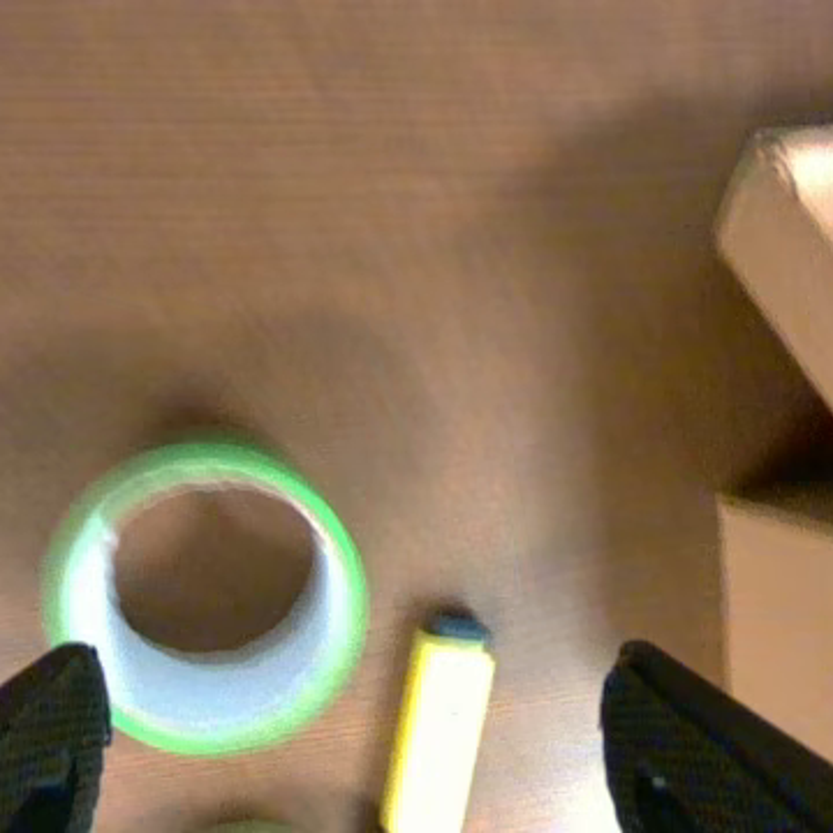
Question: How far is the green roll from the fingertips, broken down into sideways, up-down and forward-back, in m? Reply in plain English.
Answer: Go 0.053 m left, 0.114 m down and 0.102 m forward.

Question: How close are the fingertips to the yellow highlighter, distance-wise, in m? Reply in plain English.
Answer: The yellow highlighter is 0.190 m away.

